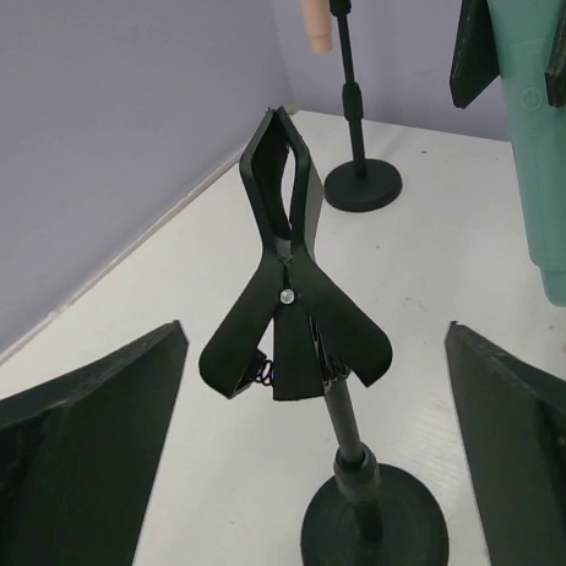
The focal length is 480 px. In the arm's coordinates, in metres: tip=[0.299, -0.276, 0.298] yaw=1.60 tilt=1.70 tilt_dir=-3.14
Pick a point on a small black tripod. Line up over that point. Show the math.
Small black tripod: at (374, 516)
Spot straight below the gripper: (314, 338)
Gap right in the picture ≈ 0.000 m
Gap up in the picture ≈ 0.028 m (measured parallel to the ground, though from here the point appears below the landing spot)
Picture right, in the arm's axes = (cos(yaw), sin(yaw)) = (cos(1.60), sin(1.60)) = (-0.029, 1.000)
Picture up, in the arm's axes = (-sin(yaw), cos(yaw)) = (-1.000, -0.029)
Move = gap right × picture right + gap up × picture up = 0.000 × (-0.029, 1.000) + 0.028 × (-1.000, -0.029) = (-0.028, -0.001) m
Target = tip + move = (0.299, -0.276) + (-0.028, -0.001) = (0.271, -0.277) m
Length of the move = √((-0.028)² + (-0.001)²) = 0.028 m
Lined up before the move (within 0.02 m)? 0.028 ≥ 0.02, so no
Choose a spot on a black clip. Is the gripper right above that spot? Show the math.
Black clip: at (325, 338)
Spot straight below the gripper: (314, 338)
Gap right in the picture ≈ 0.007 m
Gap up in the picture ≈ -0.015 m
Picture right, in the arm's axes = (cos(yaw), sin(yaw)) = (cos(1.60), sin(1.60)) = (-0.029, 1.000)
Picture up, in the arm's axes = (-sin(yaw), cos(yaw)) = (-1.000, -0.029)
Move = gap right × picture right + gap up × picture up = 0.007 × (-0.029, 1.000) + (-0.015) × (-1.000, -0.029) = (0.015, 0.007) m
Target = tip + move = (0.299, -0.276) + (0.015, 0.007) = (0.314, -0.269) m
Length of the move = √(0.015² + 0.007²) = 0.017 m
Lined up (within 0.02 m)? 0.017 < 0.02, so yes
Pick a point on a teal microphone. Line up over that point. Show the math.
Teal microphone: at (550, 137)
Spot straight below the gripper: (314, 338)
Gap right in the picture ≈ 0.102 m
Gap up in the picture ≈ 0.095 m
Picture right, in the arm's axes = (cos(yaw), sin(yaw)) = (cos(1.60), sin(1.60)) = (-0.029, 1.000)
Picture up, in the arm's axes = (-sin(yaw), cos(yaw)) = (-1.000, -0.029)
Move = gap right × picture right + gap up × picture up = 0.102 × (-0.029, 1.000) + 0.095 × (-1.000, -0.029) = (-0.098, 0.099) m
Target = tip + move = (0.299, -0.276) + (-0.098, 0.099) = (0.201, -0.177) m
Length of the move = √((-0.098)² + 0.099²) = 0.139 m
Lined up before the move (within 0.02 m)? 0.139 ≥ 0.02, so no
